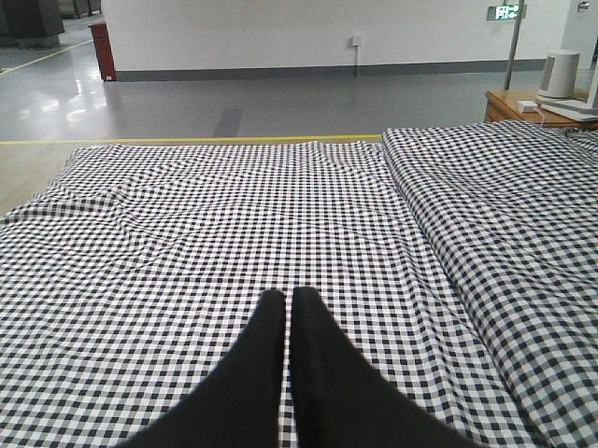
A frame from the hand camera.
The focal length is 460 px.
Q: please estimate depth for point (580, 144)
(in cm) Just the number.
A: 124.4
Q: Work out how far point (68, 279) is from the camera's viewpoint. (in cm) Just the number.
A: 90.4
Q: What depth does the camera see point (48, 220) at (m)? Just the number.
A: 1.114
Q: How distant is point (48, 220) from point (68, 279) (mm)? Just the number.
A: 278
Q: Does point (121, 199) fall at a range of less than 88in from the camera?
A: Yes
